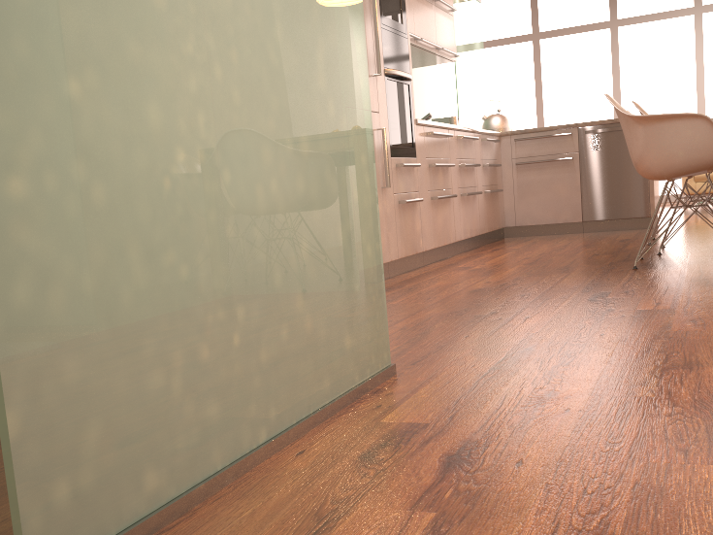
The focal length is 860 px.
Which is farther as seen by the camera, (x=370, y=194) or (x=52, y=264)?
(x=370, y=194)

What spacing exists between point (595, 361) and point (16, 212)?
1.57m

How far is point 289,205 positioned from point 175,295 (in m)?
0.45

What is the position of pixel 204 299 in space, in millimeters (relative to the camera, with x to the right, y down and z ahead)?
(-249, 52, 1387)

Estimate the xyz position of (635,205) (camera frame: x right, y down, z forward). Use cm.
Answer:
(224, -49, 709)

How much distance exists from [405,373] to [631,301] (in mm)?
1290

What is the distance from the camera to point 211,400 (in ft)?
4.57

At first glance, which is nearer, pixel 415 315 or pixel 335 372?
pixel 335 372

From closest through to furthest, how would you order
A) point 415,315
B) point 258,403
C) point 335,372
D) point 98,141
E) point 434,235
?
point 98,141
point 258,403
point 335,372
point 415,315
point 434,235

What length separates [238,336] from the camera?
1.48m

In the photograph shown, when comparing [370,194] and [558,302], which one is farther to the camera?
[558,302]

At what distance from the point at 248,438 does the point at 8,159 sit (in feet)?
2.28

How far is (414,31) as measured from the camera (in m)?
6.42

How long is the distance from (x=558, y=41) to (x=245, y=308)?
11475mm

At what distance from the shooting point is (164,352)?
127cm

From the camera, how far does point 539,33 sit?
1221 cm

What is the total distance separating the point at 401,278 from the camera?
4.72 metres

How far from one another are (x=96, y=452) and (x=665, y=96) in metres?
11.7

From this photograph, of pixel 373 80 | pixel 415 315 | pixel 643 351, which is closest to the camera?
pixel 643 351

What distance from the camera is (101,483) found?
112 centimetres

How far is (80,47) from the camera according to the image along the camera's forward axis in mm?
1135

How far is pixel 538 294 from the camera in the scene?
3.55m

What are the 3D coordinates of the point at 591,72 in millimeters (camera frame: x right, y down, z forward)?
(3174, -2636, 12023)
